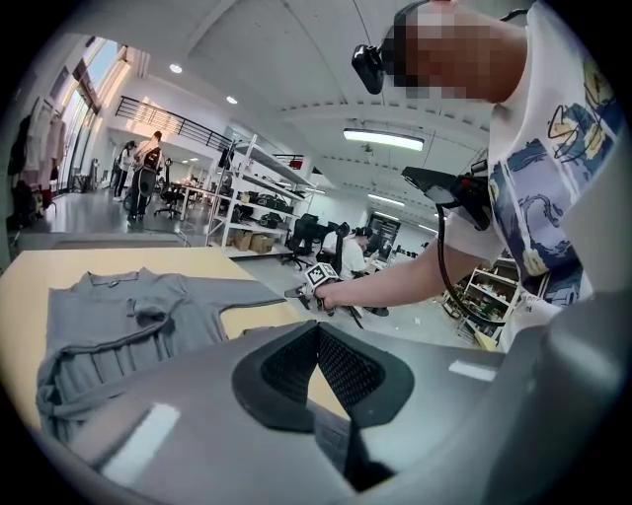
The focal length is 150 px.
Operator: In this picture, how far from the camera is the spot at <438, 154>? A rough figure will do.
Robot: The range from the camera to the spot at <438, 154> is 1.8 m.
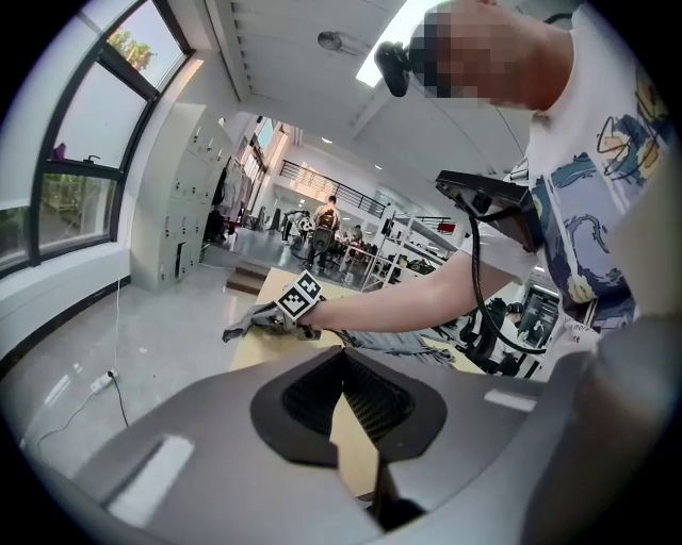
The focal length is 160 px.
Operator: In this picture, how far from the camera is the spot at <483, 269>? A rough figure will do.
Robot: The range from the camera to the spot at <483, 269> is 0.2 m.
